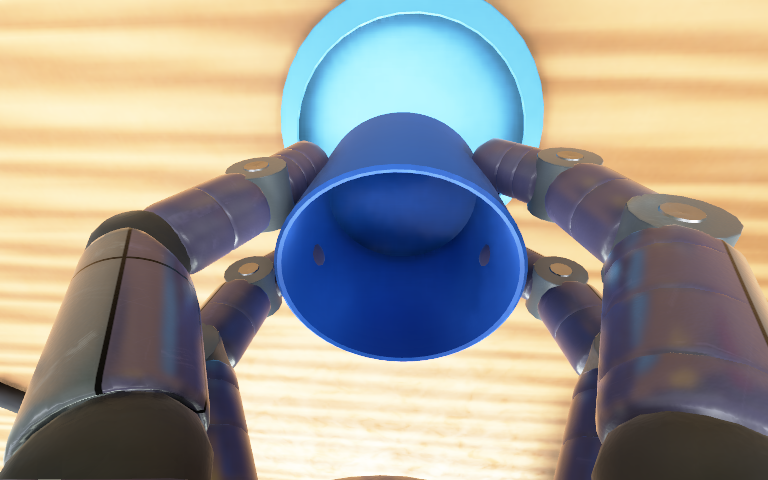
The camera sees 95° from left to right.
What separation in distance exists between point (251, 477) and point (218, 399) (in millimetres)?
22

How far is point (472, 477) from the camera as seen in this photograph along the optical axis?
0.502 meters

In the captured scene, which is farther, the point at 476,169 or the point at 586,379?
the point at 476,169

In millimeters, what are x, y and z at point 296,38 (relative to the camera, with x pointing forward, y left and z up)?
(224, 55, 127)

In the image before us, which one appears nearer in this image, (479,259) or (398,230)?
(479,259)

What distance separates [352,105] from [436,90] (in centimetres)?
5.7

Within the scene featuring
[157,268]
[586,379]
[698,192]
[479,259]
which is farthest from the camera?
[698,192]

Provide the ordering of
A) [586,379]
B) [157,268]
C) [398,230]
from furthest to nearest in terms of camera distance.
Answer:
[398,230] > [586,379] > [157,268]

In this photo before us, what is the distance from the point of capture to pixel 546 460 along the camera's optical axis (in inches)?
18.37

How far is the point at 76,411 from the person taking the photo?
43 mm

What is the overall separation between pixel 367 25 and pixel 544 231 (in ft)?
0.653

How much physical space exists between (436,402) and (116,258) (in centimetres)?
40.8

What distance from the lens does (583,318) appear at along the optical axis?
114mm

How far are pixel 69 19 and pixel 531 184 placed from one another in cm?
29.8

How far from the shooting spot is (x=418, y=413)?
1.406 ft

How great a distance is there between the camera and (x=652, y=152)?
248 millimetres

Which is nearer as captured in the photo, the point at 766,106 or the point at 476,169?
the point at 476,169

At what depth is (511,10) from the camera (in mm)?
209

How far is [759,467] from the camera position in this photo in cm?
3.5

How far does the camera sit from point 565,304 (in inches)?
4.79

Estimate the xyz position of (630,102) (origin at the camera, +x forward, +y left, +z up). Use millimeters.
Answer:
(232, -161, 90)

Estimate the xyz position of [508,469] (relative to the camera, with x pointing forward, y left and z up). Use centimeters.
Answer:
(48.4, -17.0, -31.3)

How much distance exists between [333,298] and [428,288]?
0.048 meters
